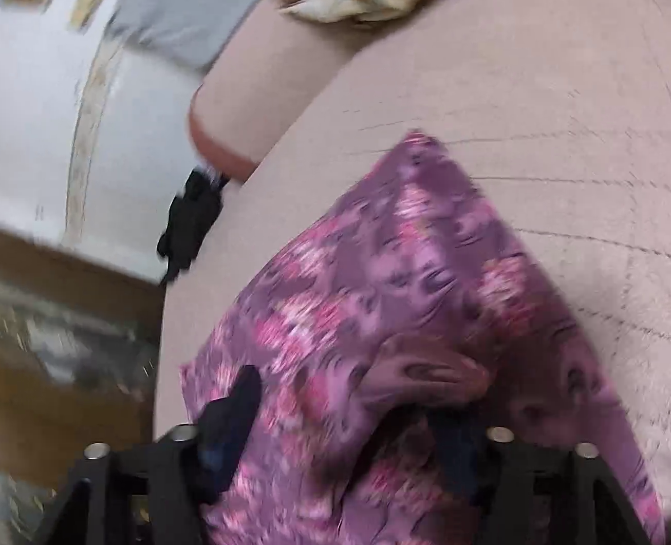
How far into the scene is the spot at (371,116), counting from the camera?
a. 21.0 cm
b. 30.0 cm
b
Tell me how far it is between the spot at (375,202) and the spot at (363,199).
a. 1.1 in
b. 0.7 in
b
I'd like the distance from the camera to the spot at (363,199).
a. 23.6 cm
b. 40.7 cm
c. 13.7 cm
a
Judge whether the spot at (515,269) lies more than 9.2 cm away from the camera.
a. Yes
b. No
a
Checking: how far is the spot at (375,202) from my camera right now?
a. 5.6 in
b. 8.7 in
b
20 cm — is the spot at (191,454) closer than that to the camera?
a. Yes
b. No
a
